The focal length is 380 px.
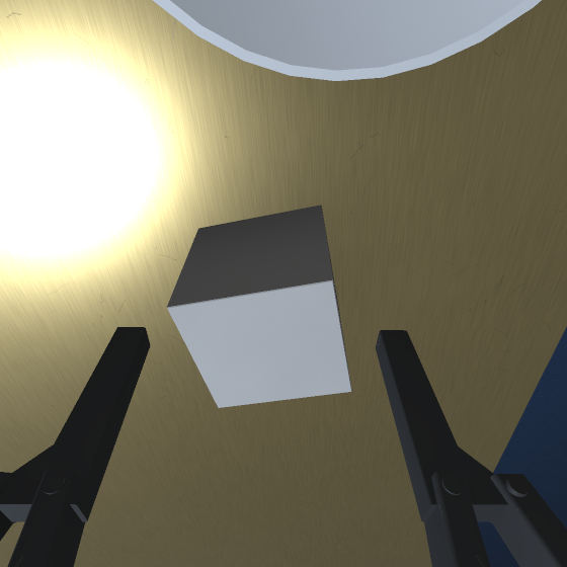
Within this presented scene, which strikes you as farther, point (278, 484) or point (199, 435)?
point (278, 484)

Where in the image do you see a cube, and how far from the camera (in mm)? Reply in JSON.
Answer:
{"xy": [262, 310], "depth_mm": 135}

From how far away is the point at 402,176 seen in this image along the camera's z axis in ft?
0.543

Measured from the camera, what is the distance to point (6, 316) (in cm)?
21.7

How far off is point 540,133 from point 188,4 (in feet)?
0.456

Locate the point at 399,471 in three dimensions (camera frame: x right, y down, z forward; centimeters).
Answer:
(9.4, 15.2, 31.1)

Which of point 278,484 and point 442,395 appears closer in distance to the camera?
point 442,395

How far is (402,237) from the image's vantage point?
0.601 feet

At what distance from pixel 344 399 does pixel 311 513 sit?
17.2 centimetres

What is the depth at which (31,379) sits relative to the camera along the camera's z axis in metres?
0.249

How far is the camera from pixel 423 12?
0.117 m

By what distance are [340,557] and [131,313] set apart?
380 millimetres

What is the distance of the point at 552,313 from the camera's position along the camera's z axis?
0.210m

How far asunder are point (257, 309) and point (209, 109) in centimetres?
8.2

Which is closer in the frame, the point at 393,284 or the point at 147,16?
the point at 147,16

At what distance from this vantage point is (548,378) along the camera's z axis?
1577 mm

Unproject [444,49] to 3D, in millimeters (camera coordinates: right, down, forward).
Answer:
(49, -72, 117)

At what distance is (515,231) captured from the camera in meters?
0.181
